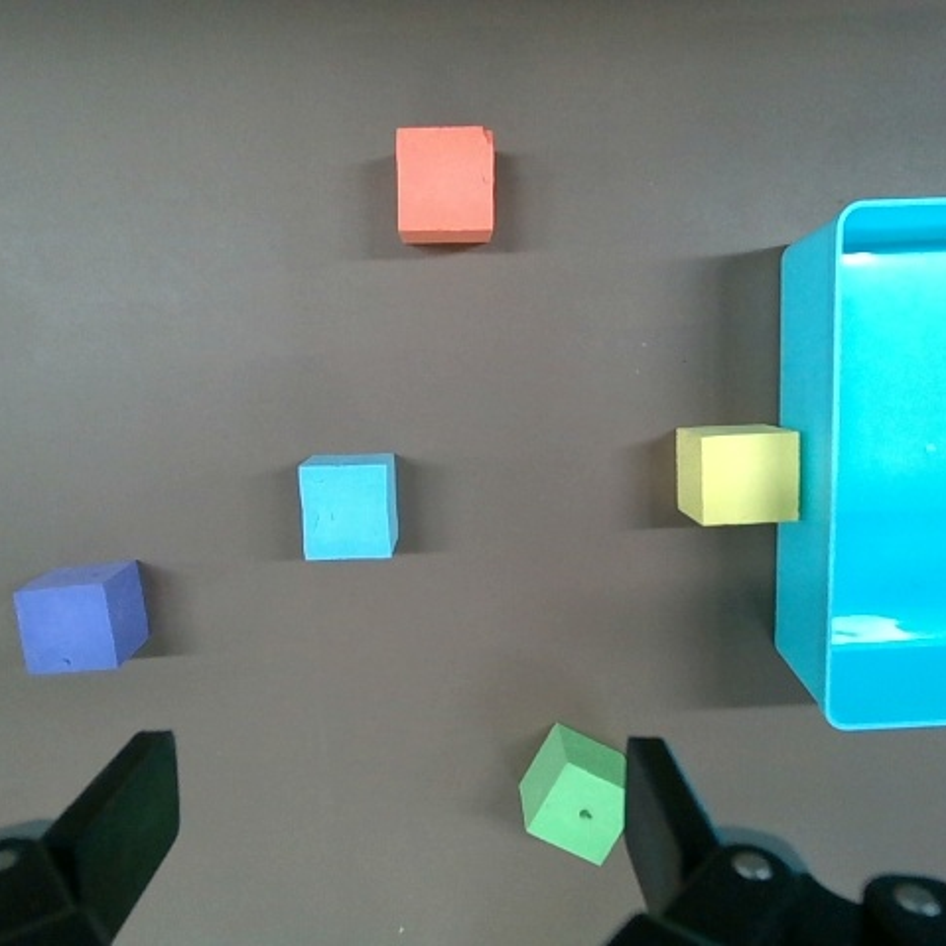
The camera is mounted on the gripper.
is the cube near x=736, y=472 thinner than 3.9 centimetres across
(Y/N)
N
How far does the cube near x=736, y=472 lie from the point of view of this shot in centimetres?
49.1 centimetres
Please estimate how far the cube near x=736, y=472 lies from the blue block near x=79, y=615. Report lengths in centimetres.
44.2 centimetres
